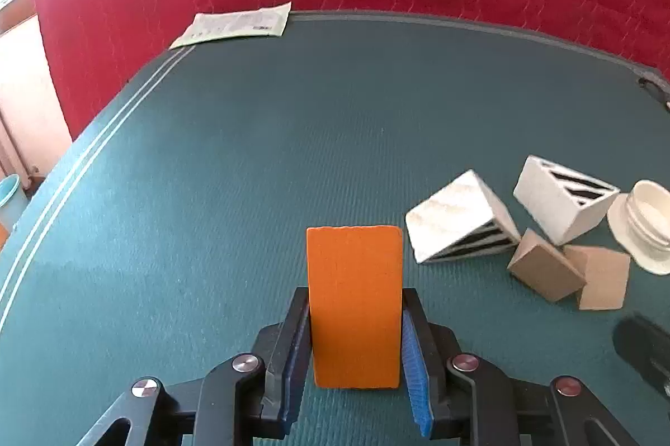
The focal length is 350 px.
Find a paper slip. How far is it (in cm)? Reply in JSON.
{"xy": [268, 20], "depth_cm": 37.6}
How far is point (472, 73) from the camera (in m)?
0.29
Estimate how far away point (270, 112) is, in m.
0.24
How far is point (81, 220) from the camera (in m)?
0.17
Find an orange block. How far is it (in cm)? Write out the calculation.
Location: (355, 280)
Endpoints: (309, 307), (401, 307)
Apparent span = 401 − 309 = 92 px
Actual span ≈ 2.9 cm
Distance = focal length × actual span / apparent span = 350 × 2.9 / 92 = 11.0 cm
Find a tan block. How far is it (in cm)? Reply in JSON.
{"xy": [539, 265], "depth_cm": 13.4}
